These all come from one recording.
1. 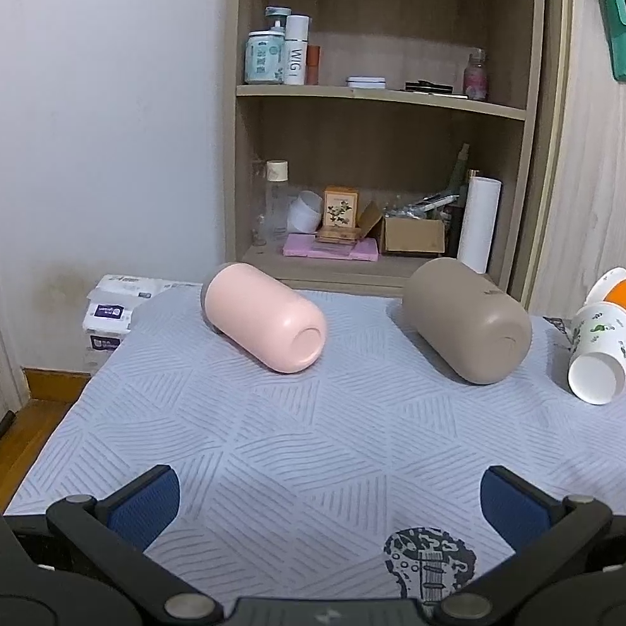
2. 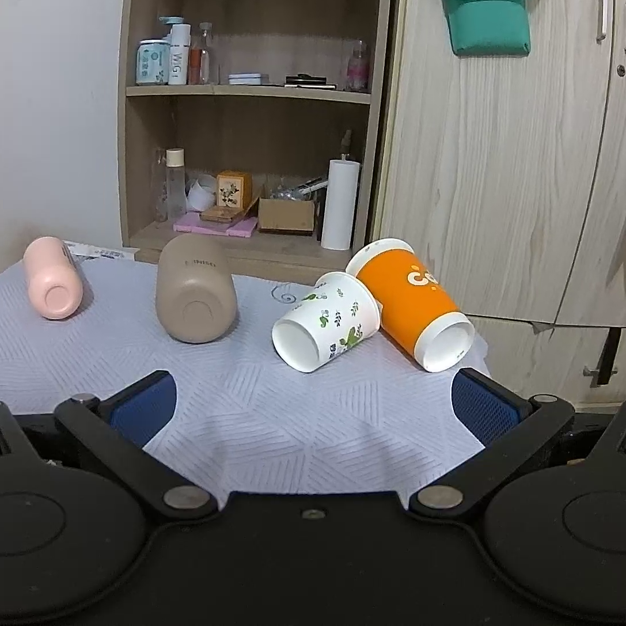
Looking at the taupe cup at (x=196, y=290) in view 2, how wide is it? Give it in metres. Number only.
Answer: 0.072
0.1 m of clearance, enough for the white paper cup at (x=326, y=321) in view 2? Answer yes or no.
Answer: yes
